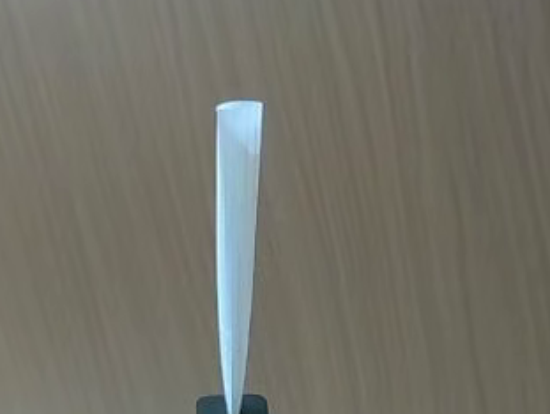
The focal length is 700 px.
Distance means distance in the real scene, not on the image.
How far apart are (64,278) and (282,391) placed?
0.461 feet

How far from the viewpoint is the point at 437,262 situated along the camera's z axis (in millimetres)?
309

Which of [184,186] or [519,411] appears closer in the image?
[519,411]

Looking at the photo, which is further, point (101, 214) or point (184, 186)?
point (101, 214)

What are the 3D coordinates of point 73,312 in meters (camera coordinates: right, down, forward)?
(-0.118, 0.061, 0.394)

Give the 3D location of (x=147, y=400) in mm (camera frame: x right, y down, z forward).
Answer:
(-73, 112, 389)

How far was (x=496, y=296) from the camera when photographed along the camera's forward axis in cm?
30.3

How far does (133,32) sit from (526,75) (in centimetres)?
17.5

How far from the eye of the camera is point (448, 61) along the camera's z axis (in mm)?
288

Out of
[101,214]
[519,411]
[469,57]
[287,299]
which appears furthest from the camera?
[101,214]

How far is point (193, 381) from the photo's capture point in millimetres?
373

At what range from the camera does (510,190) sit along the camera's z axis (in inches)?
11.44

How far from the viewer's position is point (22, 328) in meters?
0.413

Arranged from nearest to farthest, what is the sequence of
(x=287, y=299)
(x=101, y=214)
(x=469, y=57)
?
(x=469, y=57), (x=287, y=299), (x=101, y=214)

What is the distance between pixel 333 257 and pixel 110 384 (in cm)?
16.4

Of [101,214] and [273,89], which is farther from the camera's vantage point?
[101,214]

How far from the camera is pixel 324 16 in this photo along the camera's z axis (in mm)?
301

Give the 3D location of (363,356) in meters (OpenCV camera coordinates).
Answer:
(0.041, 0.071, 0.333)

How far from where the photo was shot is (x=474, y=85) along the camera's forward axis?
0.287 metres

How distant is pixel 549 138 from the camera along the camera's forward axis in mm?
281

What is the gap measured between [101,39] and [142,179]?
72 millimetres

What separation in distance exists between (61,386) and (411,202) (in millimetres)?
244

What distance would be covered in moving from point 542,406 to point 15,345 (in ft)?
0.979
